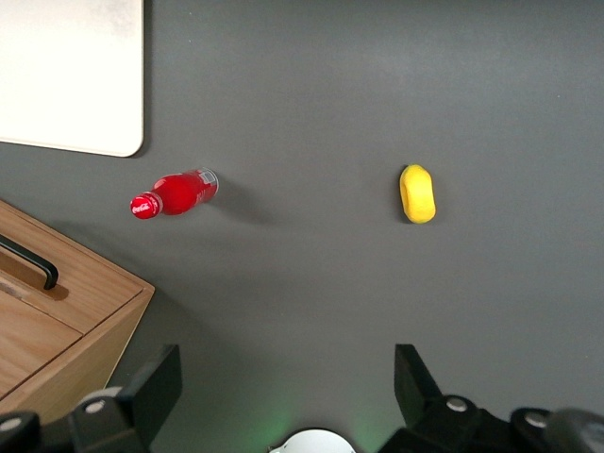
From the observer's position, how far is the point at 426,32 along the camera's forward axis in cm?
49.1

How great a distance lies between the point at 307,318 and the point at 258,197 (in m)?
0.22

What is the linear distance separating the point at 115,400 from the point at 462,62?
0.55m

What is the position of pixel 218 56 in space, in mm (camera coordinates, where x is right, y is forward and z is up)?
(-125, 515, 243)

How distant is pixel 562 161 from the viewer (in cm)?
52.2

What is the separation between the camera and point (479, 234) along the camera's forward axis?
1.821ft

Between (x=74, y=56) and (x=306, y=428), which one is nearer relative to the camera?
(x=74, y=56)

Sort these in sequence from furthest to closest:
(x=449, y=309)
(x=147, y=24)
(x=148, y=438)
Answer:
(x=449, y=309)
(x=147, y=24)
(x=148, y=438)

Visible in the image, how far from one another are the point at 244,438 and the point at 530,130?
0.71 meters

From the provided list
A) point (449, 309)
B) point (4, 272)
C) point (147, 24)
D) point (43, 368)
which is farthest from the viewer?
point (449, 309)

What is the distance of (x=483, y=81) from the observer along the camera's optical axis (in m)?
0.50

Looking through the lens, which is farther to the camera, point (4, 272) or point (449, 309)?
point (449, 309)

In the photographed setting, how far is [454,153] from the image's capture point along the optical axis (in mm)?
528

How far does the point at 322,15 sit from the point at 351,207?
0.27m

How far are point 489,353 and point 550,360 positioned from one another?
102 mm

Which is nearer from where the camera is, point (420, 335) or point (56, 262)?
point (56, 262)

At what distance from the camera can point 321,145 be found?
537 millimetres

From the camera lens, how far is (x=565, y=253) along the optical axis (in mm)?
554

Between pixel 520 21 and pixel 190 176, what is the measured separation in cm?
48.9

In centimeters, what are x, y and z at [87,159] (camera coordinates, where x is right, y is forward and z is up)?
(-34.2, 56.4, 10.5)

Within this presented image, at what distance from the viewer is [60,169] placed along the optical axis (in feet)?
1.87

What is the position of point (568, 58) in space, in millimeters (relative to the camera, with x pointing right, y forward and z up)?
(356, 489, 229)

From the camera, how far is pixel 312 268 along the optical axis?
0.59m
